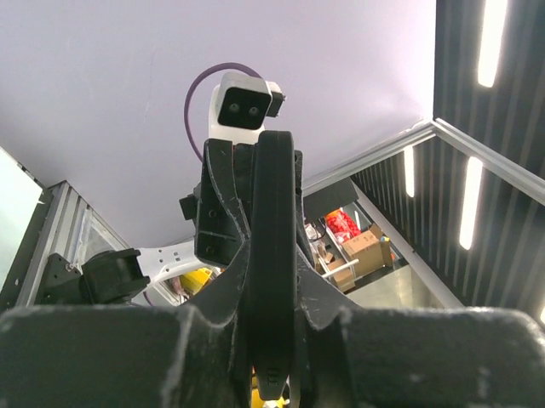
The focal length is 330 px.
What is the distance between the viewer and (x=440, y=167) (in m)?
3.228

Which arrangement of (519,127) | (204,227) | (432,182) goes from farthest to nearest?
(432,182)
(519,127)
(204,227)

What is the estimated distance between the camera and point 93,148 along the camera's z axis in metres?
0.698

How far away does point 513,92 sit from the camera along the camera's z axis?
2.019 meters

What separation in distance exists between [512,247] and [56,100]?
3259mm

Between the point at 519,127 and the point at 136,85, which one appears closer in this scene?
the point at 136,85

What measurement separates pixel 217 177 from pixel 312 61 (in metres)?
0.566

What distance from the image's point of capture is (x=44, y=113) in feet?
2.060

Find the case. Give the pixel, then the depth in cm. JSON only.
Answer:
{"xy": [272, 221], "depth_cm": 9.3}

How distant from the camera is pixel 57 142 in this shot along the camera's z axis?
0.667 metres

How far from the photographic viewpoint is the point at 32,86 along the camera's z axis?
59.5cm

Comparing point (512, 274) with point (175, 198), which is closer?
point (175, 198)

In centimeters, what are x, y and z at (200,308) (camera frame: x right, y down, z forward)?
(-1.7, 2.4, 7.7)

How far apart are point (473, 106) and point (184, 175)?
2.400 m

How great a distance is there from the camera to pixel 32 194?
1.966 ft

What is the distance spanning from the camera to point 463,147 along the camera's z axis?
844mm

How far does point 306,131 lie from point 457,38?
2.093 m

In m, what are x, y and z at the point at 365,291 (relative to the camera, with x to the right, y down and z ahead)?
(1.245, 1.183, 4.579)
